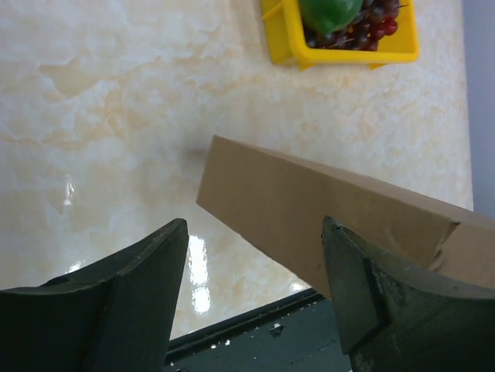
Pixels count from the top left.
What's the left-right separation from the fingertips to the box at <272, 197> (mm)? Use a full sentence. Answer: Seen from the wrist camera, the box at <272, 197> is offset from the fingertips by 12mm right.
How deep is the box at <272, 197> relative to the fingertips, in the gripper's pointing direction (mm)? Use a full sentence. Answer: The gripper's remaining advance to be level with the box at <272, 197> is 40mm.
